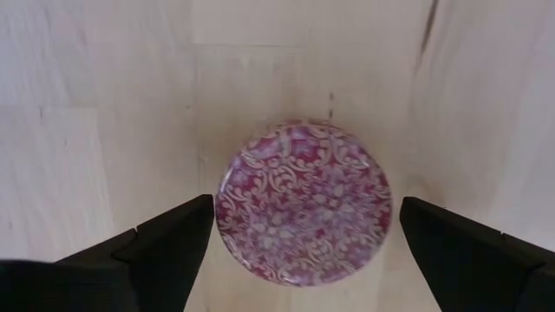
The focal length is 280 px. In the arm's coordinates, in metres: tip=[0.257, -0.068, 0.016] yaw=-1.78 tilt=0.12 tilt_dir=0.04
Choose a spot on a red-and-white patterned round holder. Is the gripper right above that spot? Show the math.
Red-and-white patterned round holder: at (303, 204)
Going straight down, the gripper lands at: (305, 207)
Gap right in the picture ≈ -0.002 m
Gap up in the picture ≈ 0.008 m
Picture right, in the arm's axes = (cos(yaw), sin(yaw)) = (cos(-1.78), sin(-1.78)) = (-0.208, -0.978)
Picture up, in the arm's axes = (-sin(yaw), cos(yaw)) = (0.978, -0.208)
Move = gap right · picture right + gap up · picture up = -0.002 · (-0.208, -0.978) + 0.008 · (0.978, -0.208) = (0.008, 0.000) m
Goal = tip + move = (0.257, -0.068) + (0.008, 0.000) = (0.265, -0.068) m
Length of the move = √(0.008² + 0.000²) = 0.008 m
Lined up (within 0.02 m)? 0.008 < 0.02, so yes
